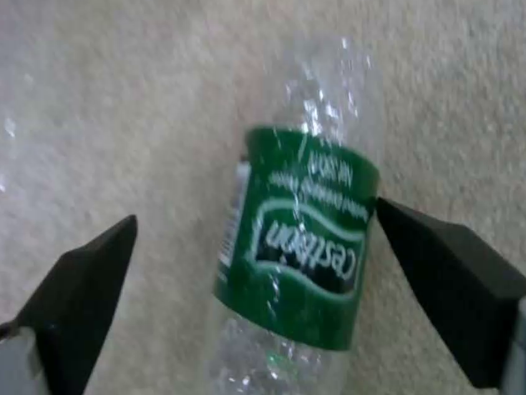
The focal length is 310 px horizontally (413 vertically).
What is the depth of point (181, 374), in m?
0.167
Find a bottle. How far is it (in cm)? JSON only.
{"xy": [290, 273], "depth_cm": 10.8}
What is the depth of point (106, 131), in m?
0.198
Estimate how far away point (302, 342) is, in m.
0.108
